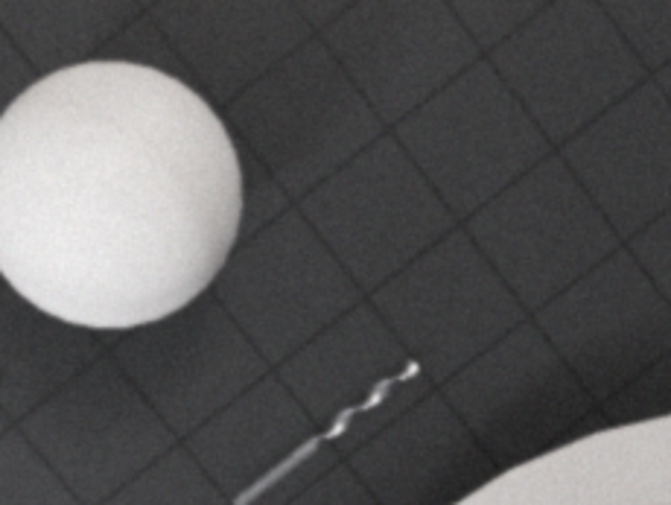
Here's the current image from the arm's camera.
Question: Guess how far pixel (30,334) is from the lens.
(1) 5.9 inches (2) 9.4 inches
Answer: 2

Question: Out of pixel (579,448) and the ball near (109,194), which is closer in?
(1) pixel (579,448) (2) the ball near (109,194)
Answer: 2

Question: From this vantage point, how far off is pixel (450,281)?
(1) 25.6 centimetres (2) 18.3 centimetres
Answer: 1

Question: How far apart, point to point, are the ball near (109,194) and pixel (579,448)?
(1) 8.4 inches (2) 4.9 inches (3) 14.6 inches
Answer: 2

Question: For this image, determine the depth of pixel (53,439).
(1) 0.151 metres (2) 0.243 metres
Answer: 2

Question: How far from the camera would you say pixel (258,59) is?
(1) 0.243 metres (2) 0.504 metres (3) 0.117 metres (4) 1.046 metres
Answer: 1

